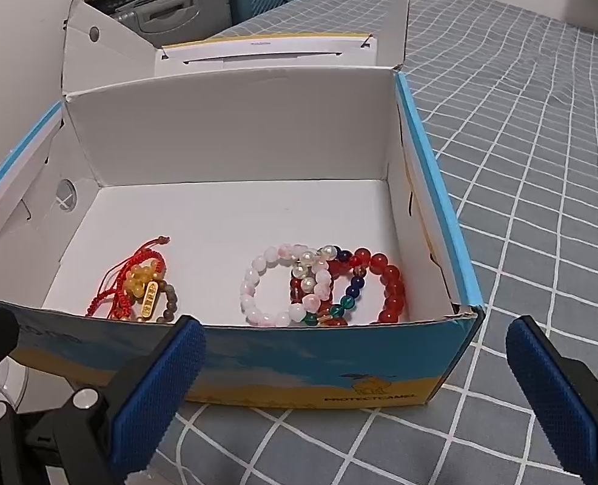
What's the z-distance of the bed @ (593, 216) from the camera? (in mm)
301 millimetres

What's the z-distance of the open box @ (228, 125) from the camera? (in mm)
329 millimetres

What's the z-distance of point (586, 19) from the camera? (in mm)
739 millimetres

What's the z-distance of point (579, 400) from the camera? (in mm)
59 millimetres

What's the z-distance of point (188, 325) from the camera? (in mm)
104 millimetres

